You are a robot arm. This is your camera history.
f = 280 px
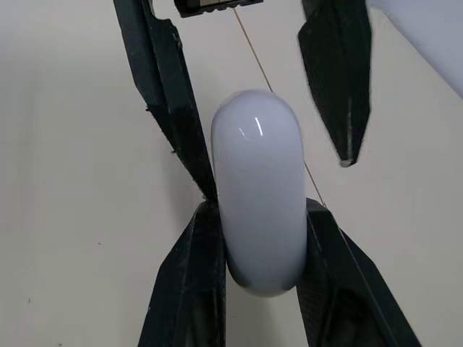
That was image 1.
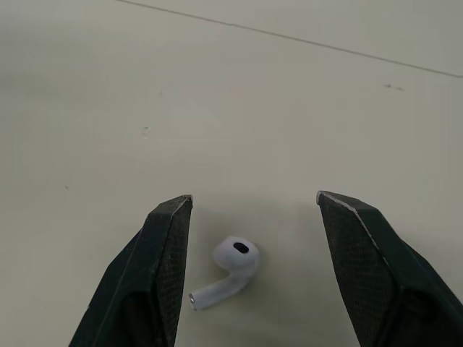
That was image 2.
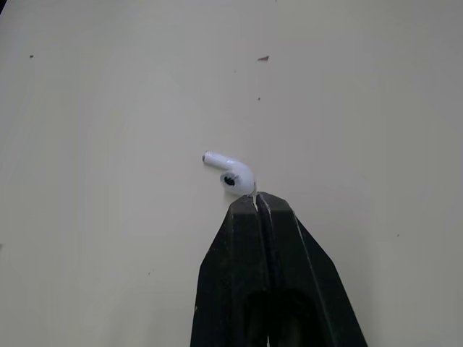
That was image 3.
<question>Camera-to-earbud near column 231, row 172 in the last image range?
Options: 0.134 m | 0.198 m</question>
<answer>0.134 m</answer>
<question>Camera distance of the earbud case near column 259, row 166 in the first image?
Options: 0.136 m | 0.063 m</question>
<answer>0.063 m</answer>
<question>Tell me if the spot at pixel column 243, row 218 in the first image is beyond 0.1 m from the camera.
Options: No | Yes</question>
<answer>No</answer>
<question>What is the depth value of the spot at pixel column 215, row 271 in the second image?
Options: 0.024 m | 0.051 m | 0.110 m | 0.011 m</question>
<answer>0.110 m</answer>
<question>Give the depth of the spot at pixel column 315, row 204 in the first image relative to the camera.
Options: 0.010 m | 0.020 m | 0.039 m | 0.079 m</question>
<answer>0.079 m</answer>
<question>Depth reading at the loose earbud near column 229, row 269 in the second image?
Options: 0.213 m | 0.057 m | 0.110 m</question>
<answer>0.110 m</answer>
